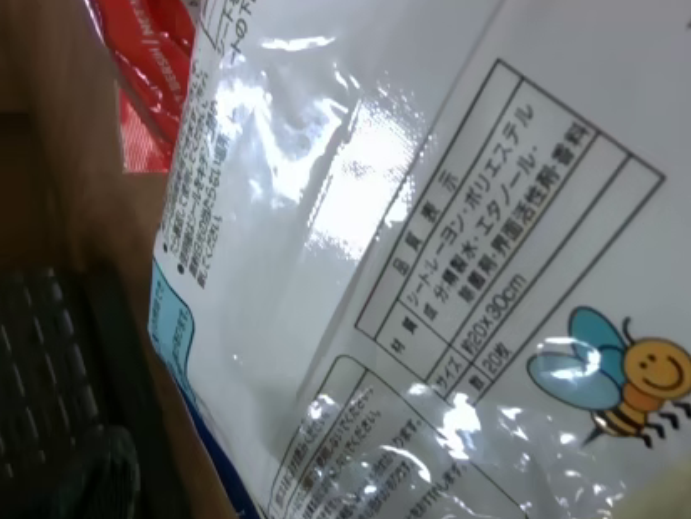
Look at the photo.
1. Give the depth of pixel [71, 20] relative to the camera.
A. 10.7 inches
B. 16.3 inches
B
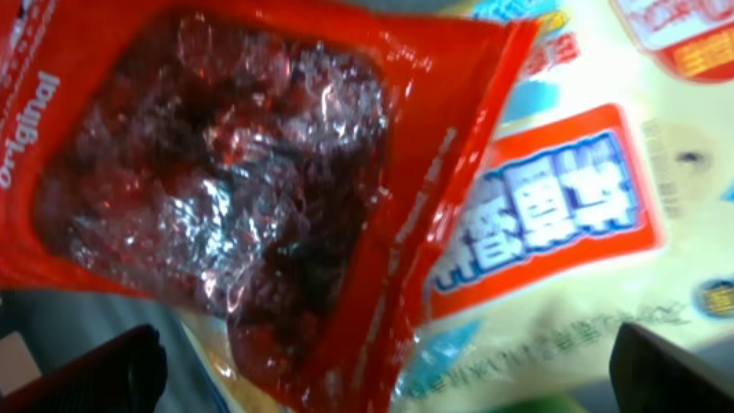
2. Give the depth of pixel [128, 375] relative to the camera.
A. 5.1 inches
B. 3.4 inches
B
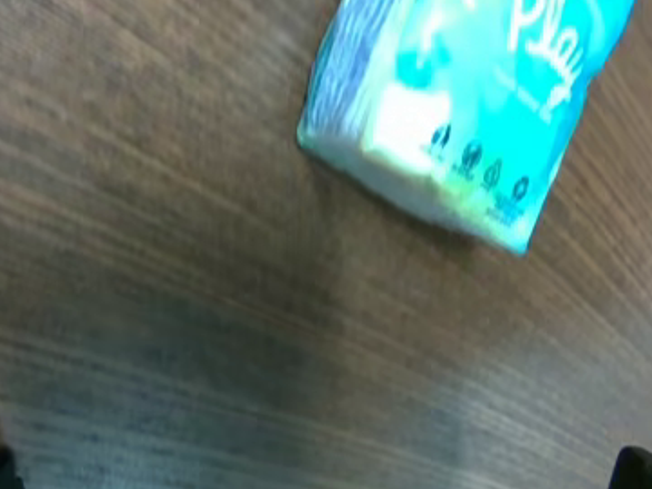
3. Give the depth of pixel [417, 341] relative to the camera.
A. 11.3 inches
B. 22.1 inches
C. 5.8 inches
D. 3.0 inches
C
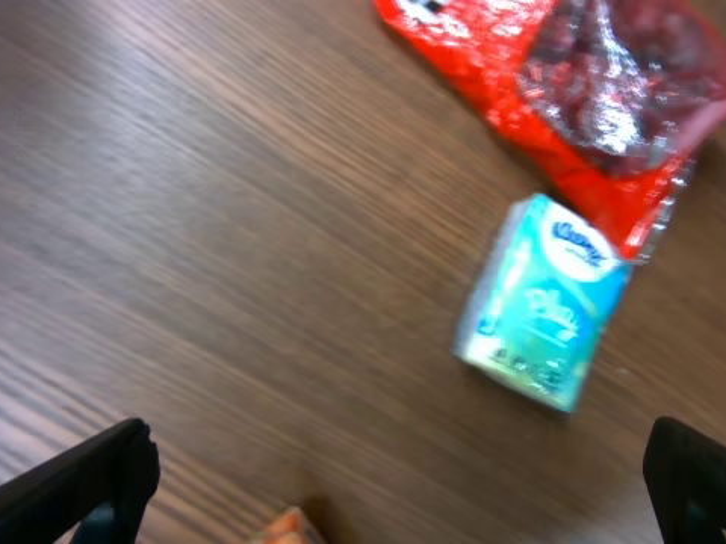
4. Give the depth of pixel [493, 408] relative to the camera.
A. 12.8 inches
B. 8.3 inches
B
